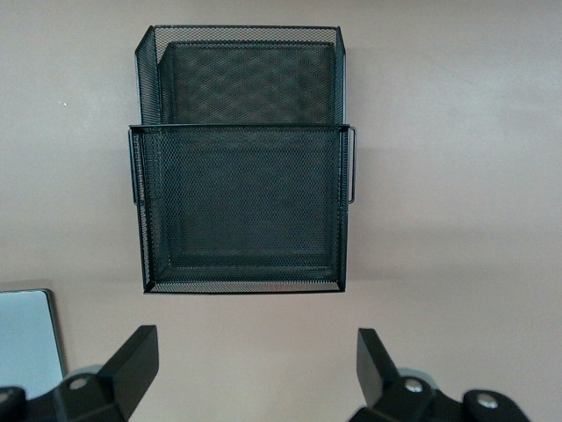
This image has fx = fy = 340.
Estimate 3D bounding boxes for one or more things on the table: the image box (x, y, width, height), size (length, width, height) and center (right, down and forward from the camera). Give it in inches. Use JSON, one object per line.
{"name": "black mesh metal basket", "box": [130, 125, 225, 168], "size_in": [10.0, 8.1, 5.7], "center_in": [-1.9, -0.3, 18.7]}

